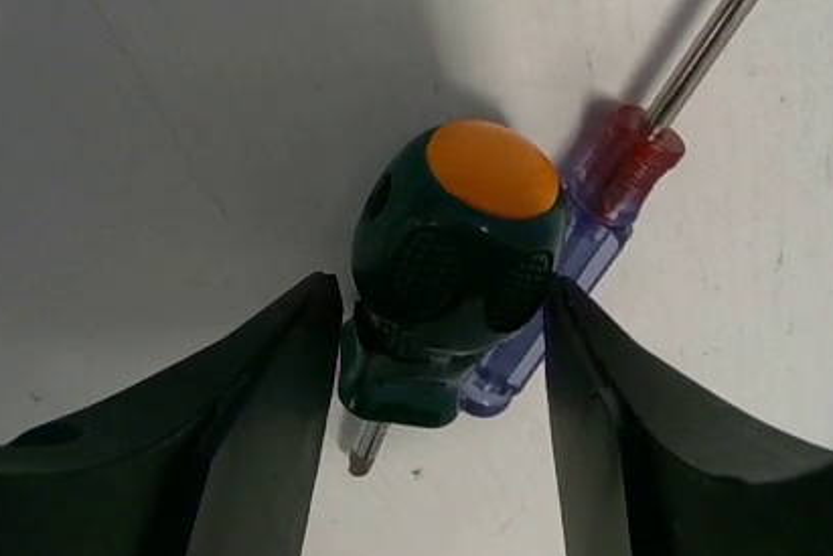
[request] How much does the wrist need to advance for the fingertips to be even with the thin screwdriver at pixel [641, 147]? Answer in a sentence.
[reply] That'd be 0.7 inches.
[request] In this picture, the thin screwdriver at pixel [641, 147] is left of the gripper or right? Tell me briefly.
[reply] Right, judging by the image.
[request] gripper axis vs the orange cap: inside 2 inches?
[reply] yes
